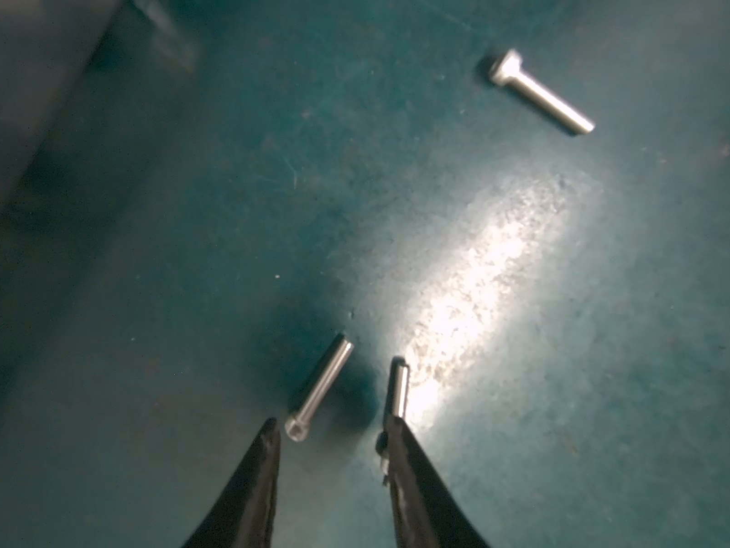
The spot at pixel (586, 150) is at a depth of 10.4 cm.
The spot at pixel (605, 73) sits 10.1 cm from the camera.
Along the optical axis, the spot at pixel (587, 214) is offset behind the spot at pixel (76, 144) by 2.4 cm.
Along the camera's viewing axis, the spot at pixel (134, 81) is 8.3 cm out.
